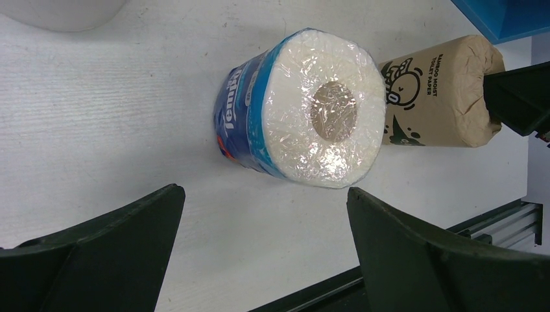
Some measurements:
Is the blue-and-white plastic-wrapped paper towel roll misaligned with the gripper's pointing axis by more than 0.01 m? Yes or no? Yes
right or left: the brown-paper-wrapped roll at (438, 113) position relative to gripper in the photo? Right
Looking at this image, if the gripper moves 0.025 m forward, will the fingertips travel beyond the blue-and-white plastic-wrapped paper towel roll at (300, 110)? Yes or no? No
